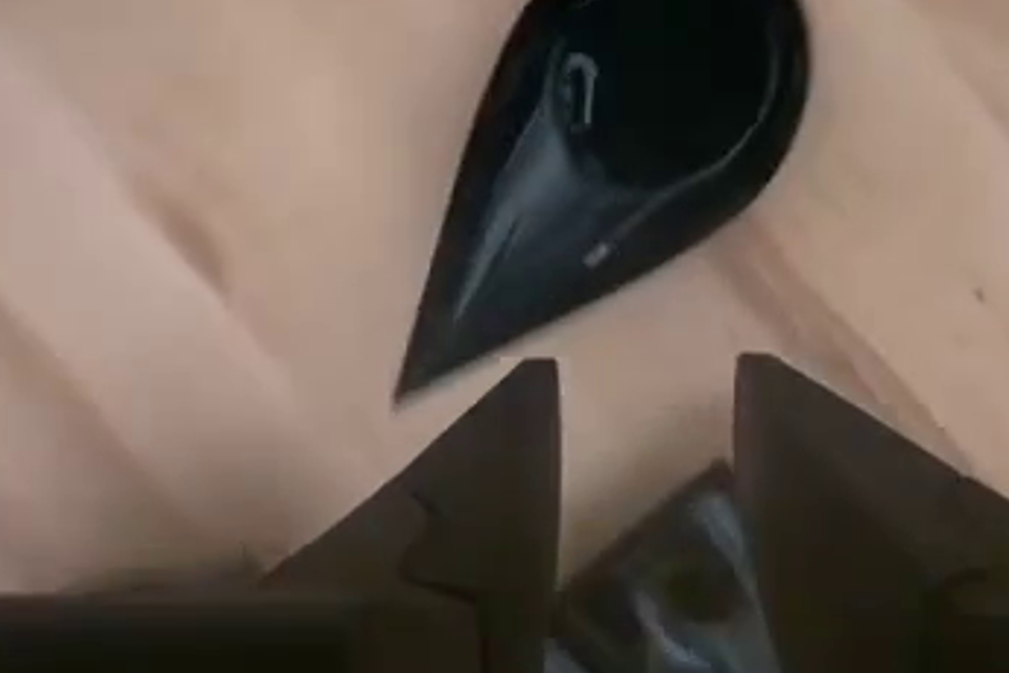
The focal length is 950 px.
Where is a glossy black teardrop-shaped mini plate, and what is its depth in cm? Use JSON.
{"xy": [650, 77], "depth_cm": 16.4}
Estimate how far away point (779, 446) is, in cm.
8.7
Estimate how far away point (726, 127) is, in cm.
16.6
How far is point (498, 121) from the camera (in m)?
0.164
